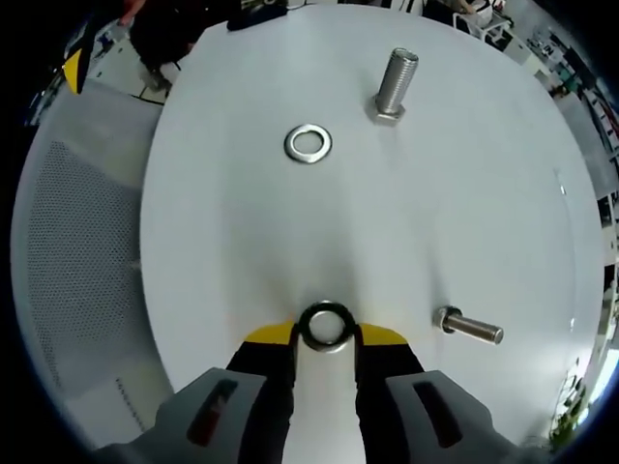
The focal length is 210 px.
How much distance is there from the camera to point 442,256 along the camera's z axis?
0.412ft

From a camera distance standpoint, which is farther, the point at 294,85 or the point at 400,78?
the point at 294,85

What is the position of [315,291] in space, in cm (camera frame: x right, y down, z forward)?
(0.0, 3.4, 12.4)

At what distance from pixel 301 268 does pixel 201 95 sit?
208 millimetres

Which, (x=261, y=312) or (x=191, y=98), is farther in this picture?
(x=191, y=98)

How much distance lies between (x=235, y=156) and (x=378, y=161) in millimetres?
107

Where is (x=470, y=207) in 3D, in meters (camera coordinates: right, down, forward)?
(0.125, -0.024, 0.131)

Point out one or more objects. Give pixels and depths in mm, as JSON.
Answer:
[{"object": "gripped washer", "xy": [327, 306], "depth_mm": 121}, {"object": "small bolt", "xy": [469, 327], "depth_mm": 84}]

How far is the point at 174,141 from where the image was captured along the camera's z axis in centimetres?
14.6

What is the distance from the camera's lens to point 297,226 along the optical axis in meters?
0.130

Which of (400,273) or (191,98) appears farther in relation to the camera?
(191,98)

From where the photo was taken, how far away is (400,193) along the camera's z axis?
0.133 meters

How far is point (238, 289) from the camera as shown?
0.124 meters

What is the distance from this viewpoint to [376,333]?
9.1 cm

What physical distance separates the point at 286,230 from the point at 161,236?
0.106 m

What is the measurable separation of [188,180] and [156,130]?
0.339ft

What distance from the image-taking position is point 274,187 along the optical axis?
13.5 centimetres

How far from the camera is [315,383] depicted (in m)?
0.113
